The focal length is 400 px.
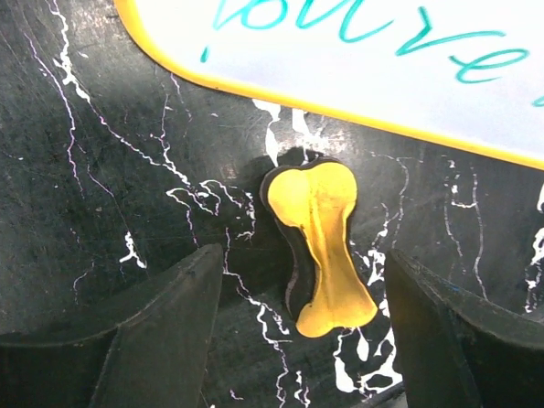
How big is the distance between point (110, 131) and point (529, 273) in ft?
0.790

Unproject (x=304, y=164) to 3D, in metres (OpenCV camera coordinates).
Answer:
(0.014, -0.017, 0.168)

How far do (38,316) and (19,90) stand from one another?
0.082 meters

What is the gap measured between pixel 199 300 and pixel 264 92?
0.252 ft

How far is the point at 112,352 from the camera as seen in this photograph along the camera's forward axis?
6.9 cm

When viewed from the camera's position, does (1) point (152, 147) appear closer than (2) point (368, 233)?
Yes

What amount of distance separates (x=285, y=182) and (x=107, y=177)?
65 mm

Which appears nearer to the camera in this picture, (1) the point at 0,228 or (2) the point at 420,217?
(1) the point at 0,228

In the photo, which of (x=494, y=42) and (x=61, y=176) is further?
(x=61, y=176)

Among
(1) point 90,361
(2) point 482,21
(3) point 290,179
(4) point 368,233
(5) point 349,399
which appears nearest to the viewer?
(1) point 90,361

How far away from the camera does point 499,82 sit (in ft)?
0.361

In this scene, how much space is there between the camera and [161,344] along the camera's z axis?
9.1cm

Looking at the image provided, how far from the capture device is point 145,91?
0.474ft

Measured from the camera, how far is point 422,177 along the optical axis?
0.614 ft

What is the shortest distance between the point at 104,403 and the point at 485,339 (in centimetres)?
6.5

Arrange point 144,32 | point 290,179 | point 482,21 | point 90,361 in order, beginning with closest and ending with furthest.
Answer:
point 90,361, point 482,21, point 144,32, point 290,179

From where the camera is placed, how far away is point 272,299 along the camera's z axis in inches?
7.18

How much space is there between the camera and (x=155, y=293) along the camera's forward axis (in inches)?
3.95

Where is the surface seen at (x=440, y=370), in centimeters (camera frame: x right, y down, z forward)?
(3.7, 3.7, 8.3)

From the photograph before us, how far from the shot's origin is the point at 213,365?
183mm

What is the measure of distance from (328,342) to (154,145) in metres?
0.126

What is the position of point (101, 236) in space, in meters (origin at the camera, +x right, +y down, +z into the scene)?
(-0.064, 0.012, 0.154)

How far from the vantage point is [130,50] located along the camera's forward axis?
0.458ft
